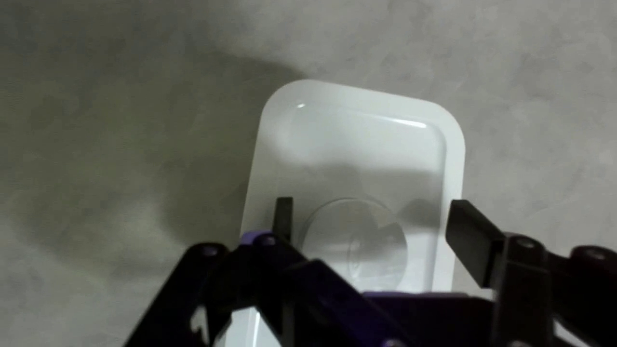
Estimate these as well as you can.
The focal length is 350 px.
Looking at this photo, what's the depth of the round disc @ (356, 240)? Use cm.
approximately 17.0 centimetres
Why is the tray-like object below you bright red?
It isn't red; it's white.
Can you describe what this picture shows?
A white, rounded rectangular tray-like object with a pale round piece on it lies on a mottled grey surface, with black gripper fingers in the foreground.
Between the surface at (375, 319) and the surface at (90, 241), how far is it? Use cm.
approximately 31.2 centimetres
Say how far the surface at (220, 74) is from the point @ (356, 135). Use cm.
approximately 20.2 centimetres
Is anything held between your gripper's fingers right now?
No, my gripper's fingers look open and don't appear to be holding anything.
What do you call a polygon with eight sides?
A polygon with eight sides is called an octagon.
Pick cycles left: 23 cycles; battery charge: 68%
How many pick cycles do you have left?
23 cycles
